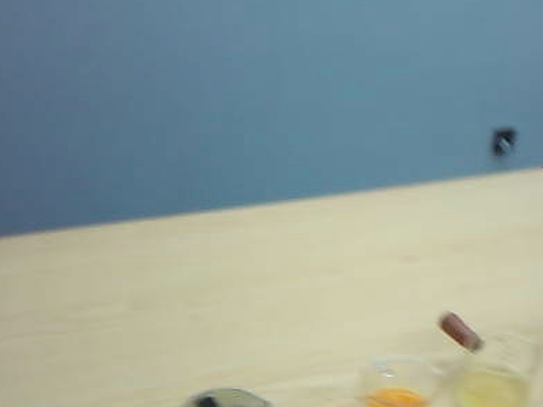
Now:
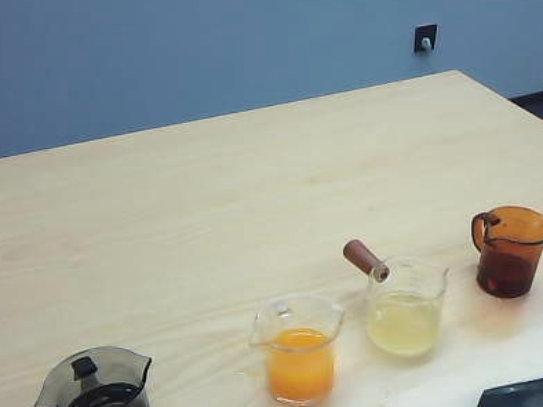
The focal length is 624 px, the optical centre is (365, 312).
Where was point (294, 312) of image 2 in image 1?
[394, 372]
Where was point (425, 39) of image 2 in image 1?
[503, 140]
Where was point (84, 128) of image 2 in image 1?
[184, 204]
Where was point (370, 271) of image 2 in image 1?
[464, 342]
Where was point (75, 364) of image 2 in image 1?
[199, 402]
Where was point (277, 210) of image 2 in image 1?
[372, 283]
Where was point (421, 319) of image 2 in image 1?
[511, 391]
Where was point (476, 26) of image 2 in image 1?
out of view
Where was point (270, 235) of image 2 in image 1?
[366, 304]
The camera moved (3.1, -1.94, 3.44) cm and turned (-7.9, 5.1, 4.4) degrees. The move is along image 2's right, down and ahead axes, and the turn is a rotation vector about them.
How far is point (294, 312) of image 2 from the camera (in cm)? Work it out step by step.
Same point in image 1: (394, 372)
Lens distortion: small
Corrected for the turn = (394, 372) rotated by (7.9, -5.1, -4.4) degrees = (340, 286)
Disparity in x = 340 − 294 = 46 px
Pixels from centre = 340 − 365 = -25 px
Depth = (focal length × move right − pixels from centre × move ahead) / disparity = (624 × 3.1 − (-25) × 3.44) / 46 = (1934.4 − (-86)) / 46 = 2020.4 / 46 = 43.9 cm
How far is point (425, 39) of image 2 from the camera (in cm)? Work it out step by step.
Same point in image 1: (503, 140)
Lens distortion: small
Corrected for the turn = (503, 140) rotated by (7.9, -5.1, -4.4) degrees = (434, 38)
Disparity in x = 434 − 425 = 9 px, too small to triangulate
Estimated depth ≈ 218.4 cm
